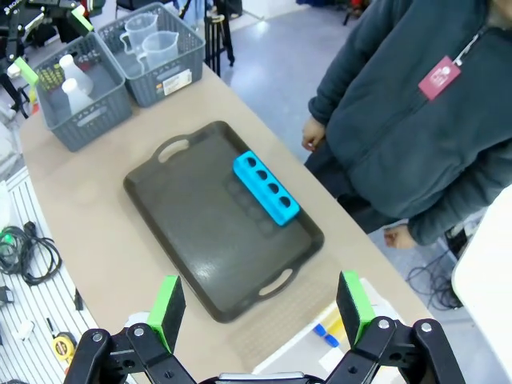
For my lab report, what is the width of the rack at (265, 186) (mm)?
Answer:
Somewhere near 65 mm.
Roughly how long would you say the rack at (265, 186) is (mm)?
Answer:
I'd put the rack at (265, 186) at 174 mm.
Distance, the rack at (265, 186) to the flasks at (72, 83) (mm)?
Answer:
Estimated: 526 mm.
